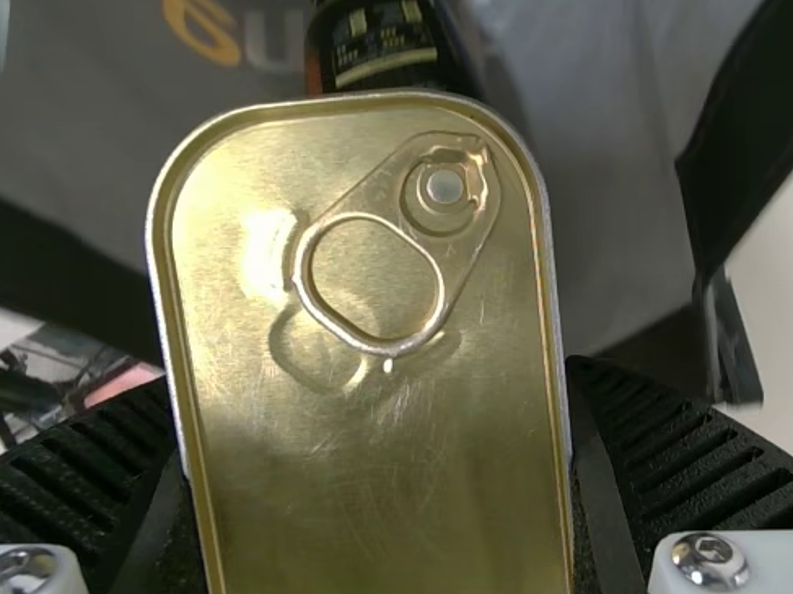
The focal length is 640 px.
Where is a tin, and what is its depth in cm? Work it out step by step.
Pixel: (380, 497)
Edge pixels: (179, 437), (563, 395)
Apparent span = sqrt((563 - 179)^2 + (437 - 395)^2) = 386 px
Actual span ≈ 5.3 cm
Distance from the camera = focal length * actual span / apparent span = 640 * 5.3 / 386 = 8.8 cm
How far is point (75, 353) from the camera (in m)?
0.249
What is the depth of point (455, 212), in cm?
8.7
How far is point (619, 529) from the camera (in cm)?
7.5
